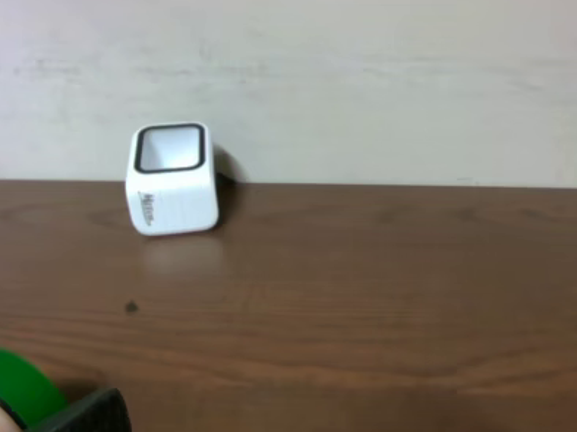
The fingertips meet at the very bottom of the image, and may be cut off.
(1) The gripper needs to line up with the green cap; what side-to-side move does that take? Roughly is fine.
Solution: Left 19 cm
(2) How far away is the white barcode scanner from the hand's fingertips? Roughly is fine.
Solution: 44 cm
(3) How far to go forward till I'm level with the green cap? Roughly is fine.
Solution: 12 cm
